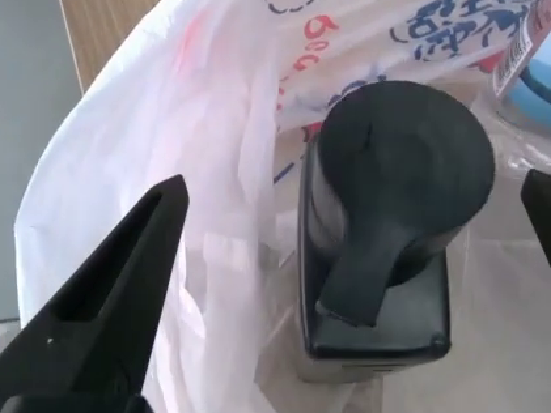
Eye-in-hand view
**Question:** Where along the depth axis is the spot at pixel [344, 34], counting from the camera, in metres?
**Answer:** The depth of the spot at pixel [344, 34] is 0.175 m.

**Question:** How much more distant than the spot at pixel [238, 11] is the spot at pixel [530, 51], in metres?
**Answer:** From the camera, the spot at pixel [530, 51] is more distant than the spot at pixel [238, 11] by 0.022 m.

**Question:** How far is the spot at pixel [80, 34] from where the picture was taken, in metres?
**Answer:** The spot at pixel [80, 34] lies at roughly 0.269 m from the camera.

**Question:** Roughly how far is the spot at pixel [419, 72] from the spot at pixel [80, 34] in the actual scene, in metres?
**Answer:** The estimated distance from the spot at pixel [80, 34] to the spot at pixel [419, 72] is 0.203 m.

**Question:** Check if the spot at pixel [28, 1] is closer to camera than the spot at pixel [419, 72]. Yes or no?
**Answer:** no

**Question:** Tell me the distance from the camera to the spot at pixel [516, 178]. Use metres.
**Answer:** The range from the camera to the spot at pixel [516, 178] is 0.206 m.

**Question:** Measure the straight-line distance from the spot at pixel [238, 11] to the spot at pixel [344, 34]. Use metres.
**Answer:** Taking depth into account, the spot at pixel [238, 11] and the spot at pixel [344, 34] are 0.056 m apart.

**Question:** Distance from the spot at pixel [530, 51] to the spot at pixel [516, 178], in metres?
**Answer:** Measured in 3D, the distance from the spot at pixel [516, 178] to the spot at pixel [530, 51] is 0.070 m.

